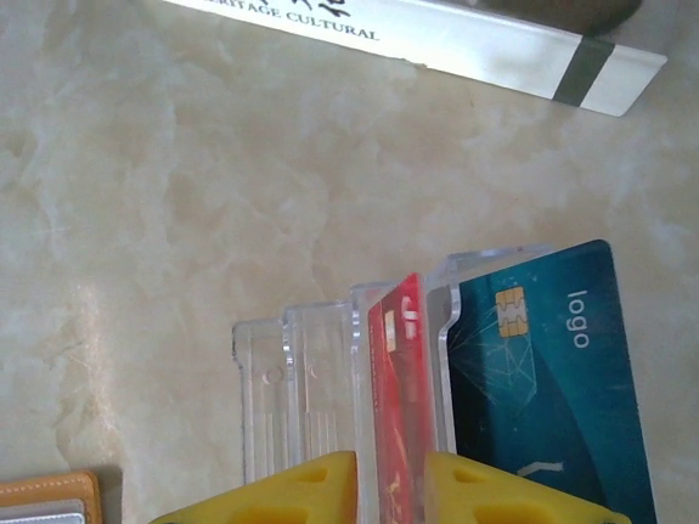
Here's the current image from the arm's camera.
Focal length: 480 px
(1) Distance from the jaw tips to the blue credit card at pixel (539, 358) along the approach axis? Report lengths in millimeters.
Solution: 19 millimeters
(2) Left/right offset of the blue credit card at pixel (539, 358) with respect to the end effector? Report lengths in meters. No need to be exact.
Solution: 0.03 meters right
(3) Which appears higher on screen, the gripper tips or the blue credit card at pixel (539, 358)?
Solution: the blue credit card at pixel (539, 358)
